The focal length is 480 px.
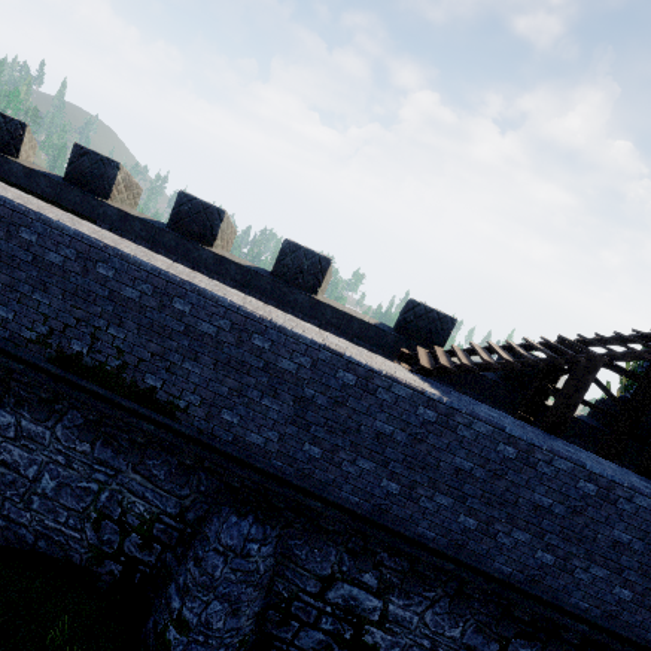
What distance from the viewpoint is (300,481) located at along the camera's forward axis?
8595mm

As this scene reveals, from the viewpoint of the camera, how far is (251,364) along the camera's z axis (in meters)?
8.43

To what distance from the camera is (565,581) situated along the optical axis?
322 inches

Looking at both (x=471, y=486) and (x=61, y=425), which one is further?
(x=61, y=425)

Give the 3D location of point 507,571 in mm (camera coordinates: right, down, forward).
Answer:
(3291, 4434, 8302)

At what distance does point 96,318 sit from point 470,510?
7.46 metres

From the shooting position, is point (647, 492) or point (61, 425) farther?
point (61, 425)

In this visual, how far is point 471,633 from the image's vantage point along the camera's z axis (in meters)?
9.13

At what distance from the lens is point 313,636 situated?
31.7ft

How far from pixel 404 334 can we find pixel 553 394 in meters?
4.07

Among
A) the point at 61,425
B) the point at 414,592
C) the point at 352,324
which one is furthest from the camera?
the point at 352,324

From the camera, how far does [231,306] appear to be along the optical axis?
8330 millimetres

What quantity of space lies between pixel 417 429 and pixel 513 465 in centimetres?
175

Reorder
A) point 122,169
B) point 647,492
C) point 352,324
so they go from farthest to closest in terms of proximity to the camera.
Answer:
point 122,169 → point 352,324 → point 647,492

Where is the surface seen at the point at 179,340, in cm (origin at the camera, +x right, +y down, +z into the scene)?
(-254, 28, 858)

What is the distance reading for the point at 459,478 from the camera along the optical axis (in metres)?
8.18

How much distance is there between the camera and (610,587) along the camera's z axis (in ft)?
26.4

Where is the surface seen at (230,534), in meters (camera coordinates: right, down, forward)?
(-1.72, 3.85, 8.82)

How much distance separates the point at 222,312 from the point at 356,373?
8.35 ft

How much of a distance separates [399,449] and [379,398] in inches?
38.8

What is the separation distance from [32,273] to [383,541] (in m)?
7.94

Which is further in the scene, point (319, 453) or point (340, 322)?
point (340, 322)

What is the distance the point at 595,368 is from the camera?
334 inches
